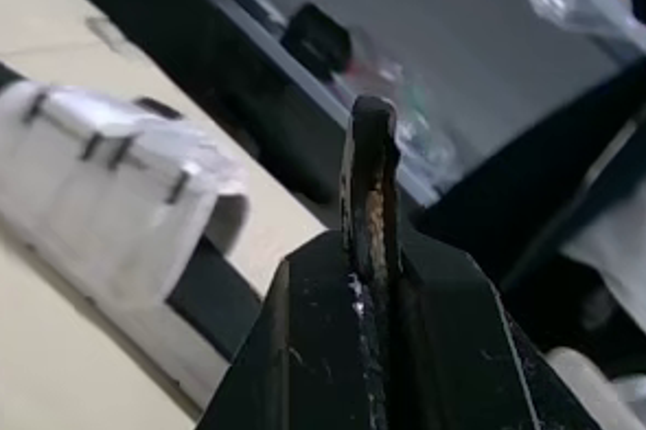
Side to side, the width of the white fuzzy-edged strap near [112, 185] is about four inches.
